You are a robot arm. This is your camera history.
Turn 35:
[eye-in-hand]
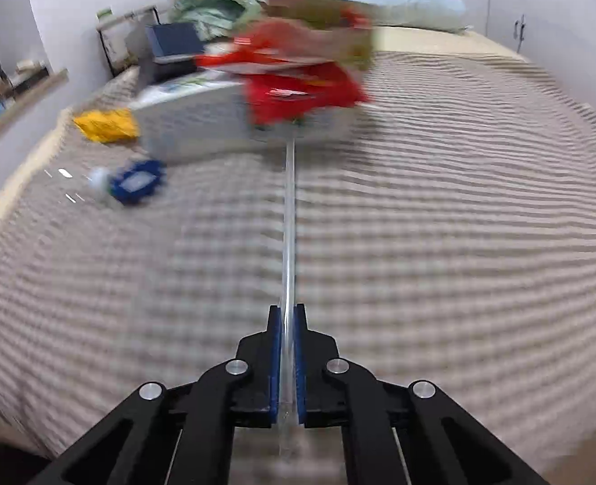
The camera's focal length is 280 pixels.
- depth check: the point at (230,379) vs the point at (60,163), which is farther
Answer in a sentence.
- The farther one is the point at (60,163).
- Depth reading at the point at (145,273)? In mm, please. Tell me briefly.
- 172 mm or so.
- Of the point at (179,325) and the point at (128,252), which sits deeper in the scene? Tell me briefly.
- The point at (128,252), I'd say.
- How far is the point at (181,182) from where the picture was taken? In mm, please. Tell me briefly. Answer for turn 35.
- 231 mm.
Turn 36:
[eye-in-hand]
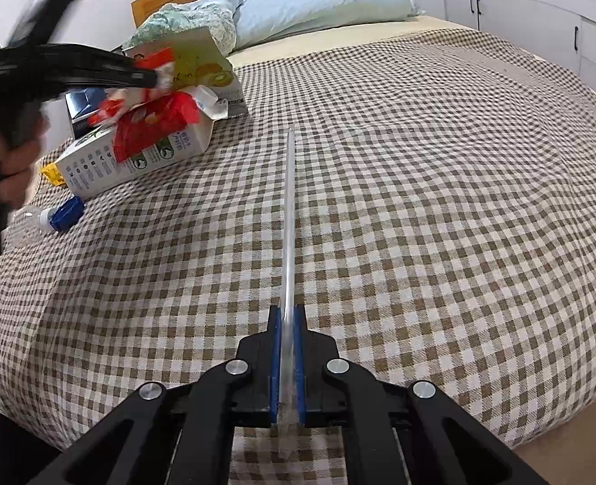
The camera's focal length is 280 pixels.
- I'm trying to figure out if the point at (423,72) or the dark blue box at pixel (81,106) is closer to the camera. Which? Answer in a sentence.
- The dark blue box at pixel (81,106) is the nearer one.
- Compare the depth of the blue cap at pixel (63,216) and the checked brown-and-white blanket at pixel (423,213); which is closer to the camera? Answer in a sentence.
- It looks like the checked brown-and-white blanket is nearer.
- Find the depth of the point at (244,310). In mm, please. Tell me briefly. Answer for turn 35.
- Somewhere near 152 mm.
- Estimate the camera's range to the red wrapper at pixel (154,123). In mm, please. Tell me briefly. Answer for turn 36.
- Depth: 249 mm.
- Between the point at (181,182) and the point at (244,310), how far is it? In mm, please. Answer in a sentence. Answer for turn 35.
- My estimate is 143 mm.
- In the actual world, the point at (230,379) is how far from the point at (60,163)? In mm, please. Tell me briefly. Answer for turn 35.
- About 496 mm.
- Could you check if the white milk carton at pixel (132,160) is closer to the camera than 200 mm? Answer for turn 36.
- No.
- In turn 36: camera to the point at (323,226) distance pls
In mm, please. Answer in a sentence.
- The depth is 196 mm.
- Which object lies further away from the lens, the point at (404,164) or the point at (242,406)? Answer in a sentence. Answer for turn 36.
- The point at (404,164) is further.
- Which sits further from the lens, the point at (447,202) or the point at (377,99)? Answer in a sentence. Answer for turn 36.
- The point at (377,99) is the more distant one.
